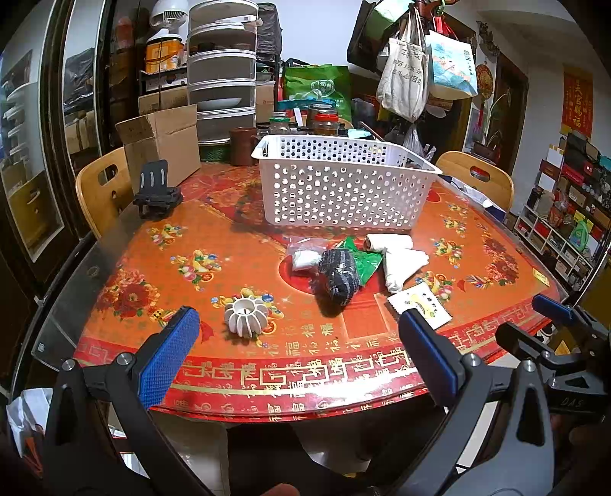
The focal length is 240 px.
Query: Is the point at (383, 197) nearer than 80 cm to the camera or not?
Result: yes
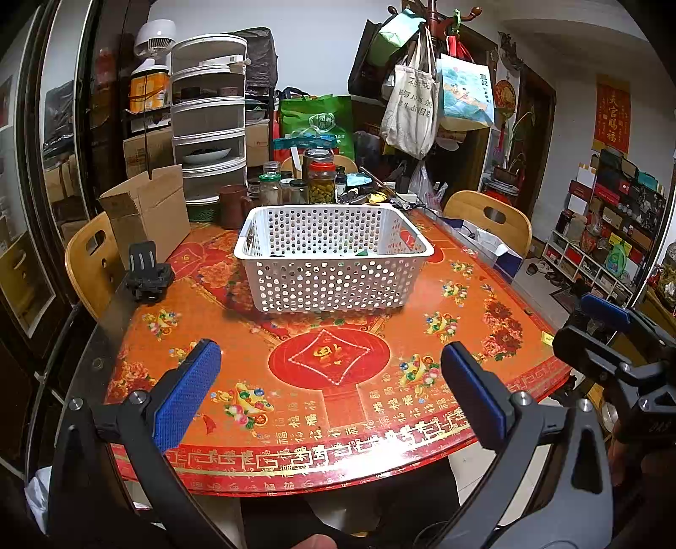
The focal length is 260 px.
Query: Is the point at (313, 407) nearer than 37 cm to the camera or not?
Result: yes
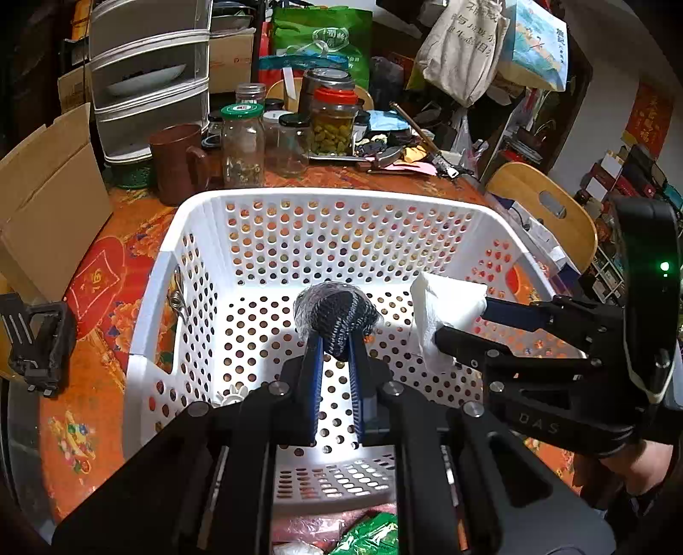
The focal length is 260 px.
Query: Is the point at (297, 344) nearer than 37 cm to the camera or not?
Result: yes
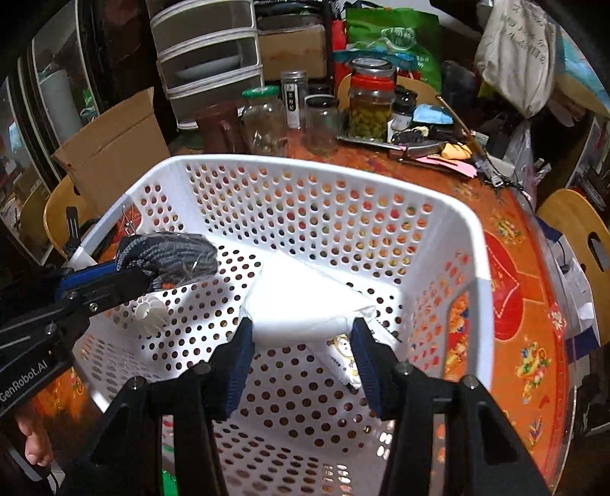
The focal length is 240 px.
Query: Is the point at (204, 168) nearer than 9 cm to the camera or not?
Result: no
